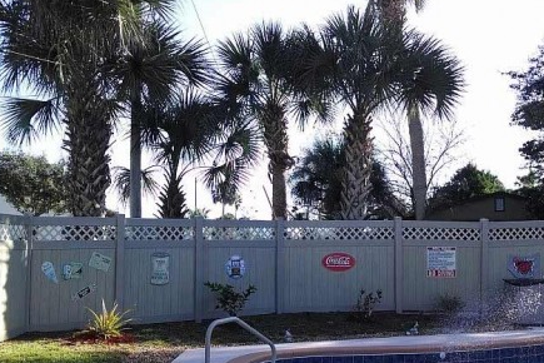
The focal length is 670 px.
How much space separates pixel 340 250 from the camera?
1323 cm

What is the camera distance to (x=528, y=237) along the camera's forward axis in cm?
1429

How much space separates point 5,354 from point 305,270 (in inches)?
247

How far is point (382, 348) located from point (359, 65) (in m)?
5.87

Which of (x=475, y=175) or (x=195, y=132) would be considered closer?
(x=195, y=132)

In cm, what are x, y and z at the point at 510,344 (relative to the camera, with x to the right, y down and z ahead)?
(362, 248, 1024)

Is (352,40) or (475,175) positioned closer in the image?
(352,40)

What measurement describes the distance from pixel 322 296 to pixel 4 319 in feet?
19.8

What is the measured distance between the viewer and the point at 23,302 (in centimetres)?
1028

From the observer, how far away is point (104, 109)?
470 inches

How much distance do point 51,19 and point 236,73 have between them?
5.05 m

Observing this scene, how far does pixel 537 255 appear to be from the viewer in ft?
46.7

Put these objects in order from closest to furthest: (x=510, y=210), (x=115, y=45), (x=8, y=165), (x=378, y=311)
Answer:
(x=115, y=45)
(x=378, y=311)
(x=510, y=210)
(x=8, y=165)

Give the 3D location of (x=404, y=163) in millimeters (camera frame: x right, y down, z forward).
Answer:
(5869, -799, 29920)

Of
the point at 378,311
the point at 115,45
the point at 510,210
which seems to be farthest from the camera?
the point at 510,210

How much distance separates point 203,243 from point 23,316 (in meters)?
3.38

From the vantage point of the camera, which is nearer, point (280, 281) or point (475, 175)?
point (280, 281)

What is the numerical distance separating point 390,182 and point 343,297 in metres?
16.8

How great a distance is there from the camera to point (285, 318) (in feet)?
40.5

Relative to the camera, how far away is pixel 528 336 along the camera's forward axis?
10.8m

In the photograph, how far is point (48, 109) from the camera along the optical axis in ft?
43.9

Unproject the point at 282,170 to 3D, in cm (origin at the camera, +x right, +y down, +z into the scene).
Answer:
(23, -25, 1561)

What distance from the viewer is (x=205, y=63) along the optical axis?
13278 mm
